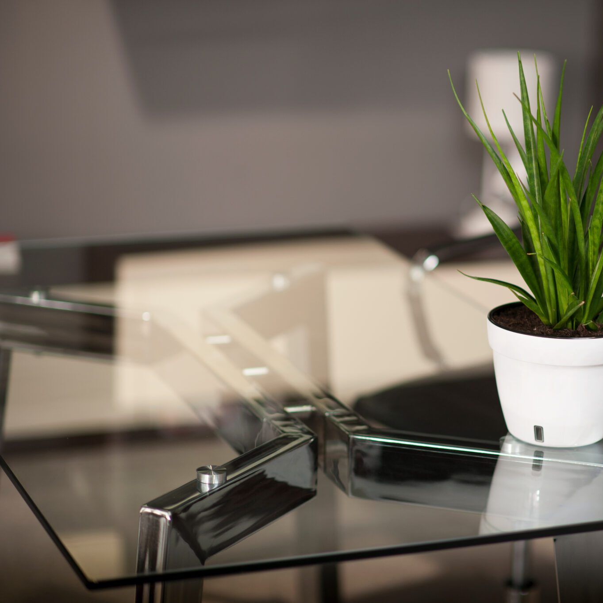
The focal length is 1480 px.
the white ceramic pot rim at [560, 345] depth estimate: 159.1 centimeters
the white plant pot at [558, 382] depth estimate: 160.9 centimeters
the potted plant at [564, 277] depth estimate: 161.8 centimeters
